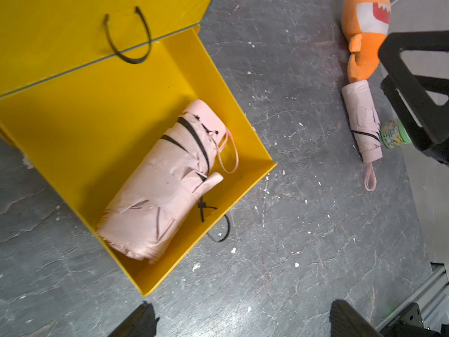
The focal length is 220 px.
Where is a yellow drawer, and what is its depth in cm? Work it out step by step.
Pixel: (86, 122)
Endpoints: (64, 199), (213, 65)
Size in the image = sqrt((213 - 64)^2 + (199 - 65)^2) = 200 px
Physical size: about 19.4 cm
Depth = focal length * physical size / size in the image = 220 * 19.4 / 200 = 21.3 cm
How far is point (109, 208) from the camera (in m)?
0.193
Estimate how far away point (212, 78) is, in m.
0.255
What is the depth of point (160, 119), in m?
0.263
